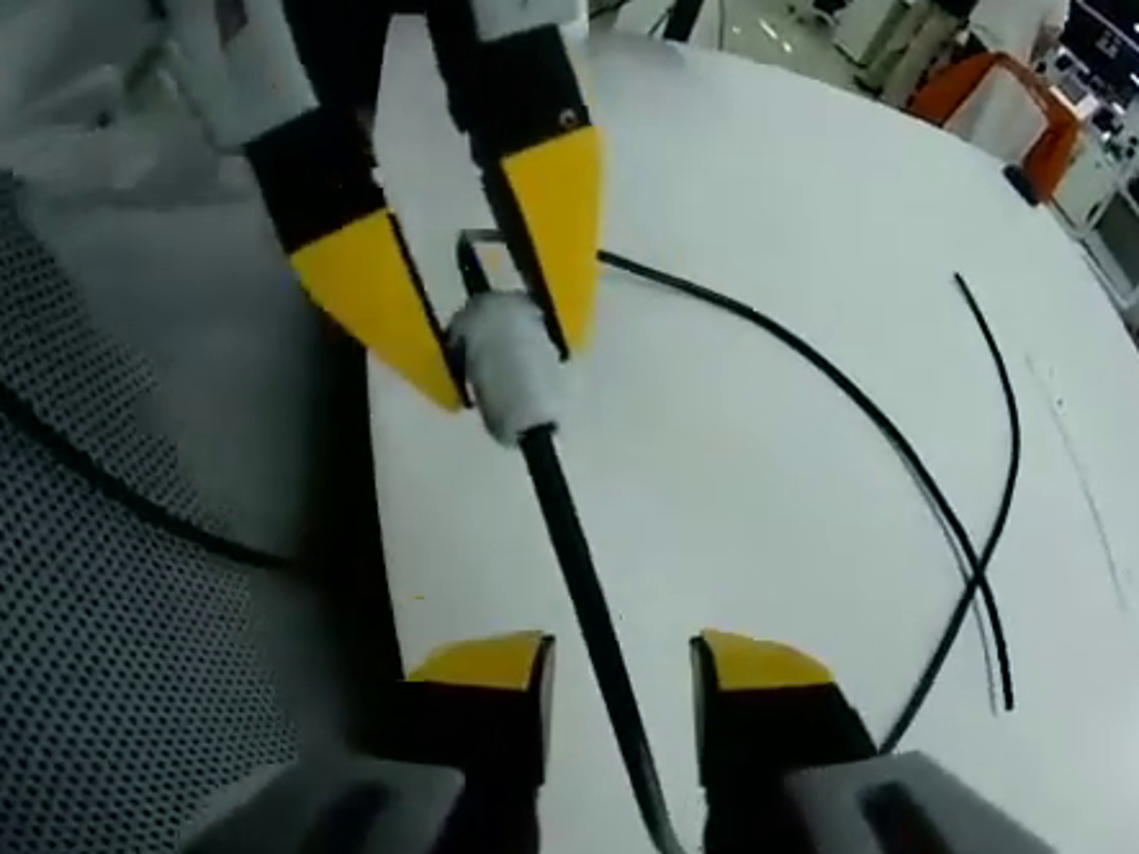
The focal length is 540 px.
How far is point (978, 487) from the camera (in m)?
0.322
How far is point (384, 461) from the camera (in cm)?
20.8
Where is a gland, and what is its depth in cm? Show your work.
Position in the image: (502, 356)
Edge pixels: (464, 385), (551, 341)
Size in the image = sqrt((551 - 464)**2 + (385 - 341)**2) = 97 px
True size ~ 2.0 cm
Depth = focal length * true size / size in the image = 540 * 2.0 / 97 = 11.1 cm
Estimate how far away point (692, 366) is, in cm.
28.8
